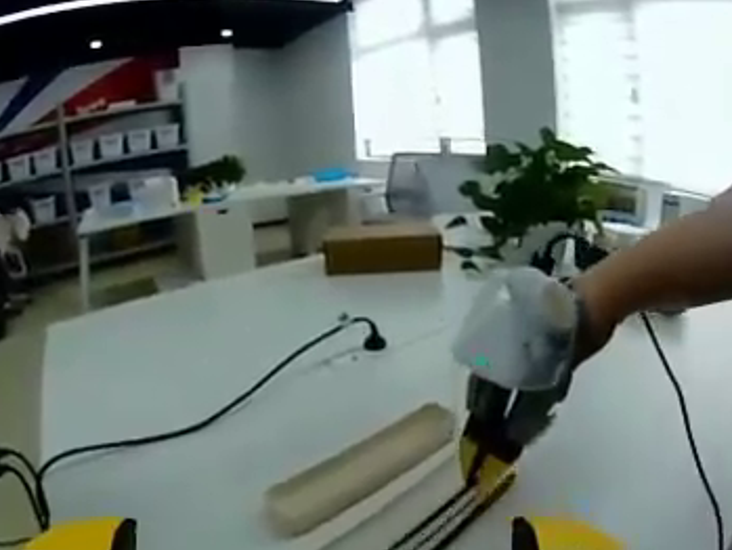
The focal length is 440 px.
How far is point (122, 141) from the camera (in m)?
4.571
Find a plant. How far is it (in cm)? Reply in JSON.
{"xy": [544, 187], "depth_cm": 101.3}
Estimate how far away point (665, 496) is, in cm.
34.8
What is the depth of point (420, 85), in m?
3.401
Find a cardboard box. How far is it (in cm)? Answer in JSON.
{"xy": [366, 246], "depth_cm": 109.3}
